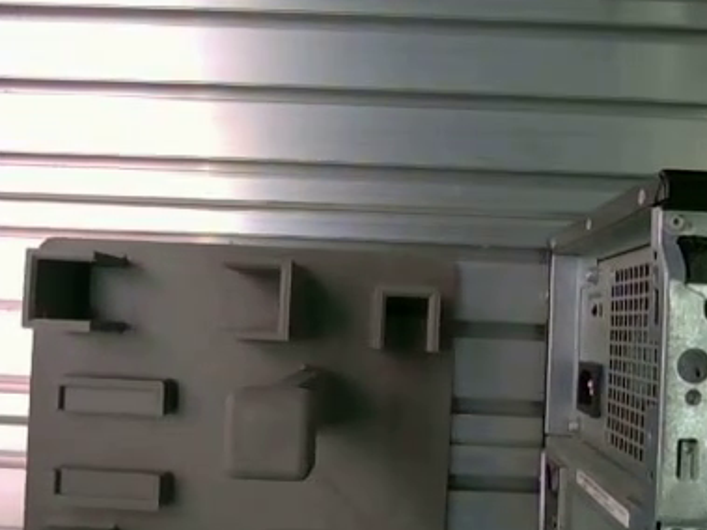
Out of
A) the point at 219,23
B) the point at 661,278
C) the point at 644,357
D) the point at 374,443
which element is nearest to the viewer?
the point at 661,278

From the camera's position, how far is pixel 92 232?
401mm

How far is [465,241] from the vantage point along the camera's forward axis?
38.6 cm

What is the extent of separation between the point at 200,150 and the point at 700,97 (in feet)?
0.871

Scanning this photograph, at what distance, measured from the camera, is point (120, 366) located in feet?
1.265

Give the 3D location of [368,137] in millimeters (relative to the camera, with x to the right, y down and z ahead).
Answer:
(8, -67, 394)

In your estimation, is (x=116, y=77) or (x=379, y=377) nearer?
(x=379, y=377)

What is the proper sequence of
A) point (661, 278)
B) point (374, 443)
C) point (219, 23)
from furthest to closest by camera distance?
point (219, 23) > point (374, 443) > point (661, 278)

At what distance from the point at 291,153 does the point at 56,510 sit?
22.2 centimetres

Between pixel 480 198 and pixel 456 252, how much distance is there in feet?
0.102

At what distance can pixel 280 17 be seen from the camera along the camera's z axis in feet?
1.323

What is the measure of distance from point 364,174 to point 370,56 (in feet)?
0.206

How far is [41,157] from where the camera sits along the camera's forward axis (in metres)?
0.407

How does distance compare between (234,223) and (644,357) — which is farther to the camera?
(234,223)

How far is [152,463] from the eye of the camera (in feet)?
1.246

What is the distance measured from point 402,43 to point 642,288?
19.6 cm

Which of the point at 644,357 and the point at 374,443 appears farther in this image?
the point at 374,443

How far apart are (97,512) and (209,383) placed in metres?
0.088

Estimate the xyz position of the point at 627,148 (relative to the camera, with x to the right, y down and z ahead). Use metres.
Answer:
(0.144, -0.061, 0.385)

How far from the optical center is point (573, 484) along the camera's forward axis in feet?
0.989

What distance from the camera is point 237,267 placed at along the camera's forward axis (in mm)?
353

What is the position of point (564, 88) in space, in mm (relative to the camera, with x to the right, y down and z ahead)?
(111, -93, 390)

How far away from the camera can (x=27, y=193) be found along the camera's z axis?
405 millimetres
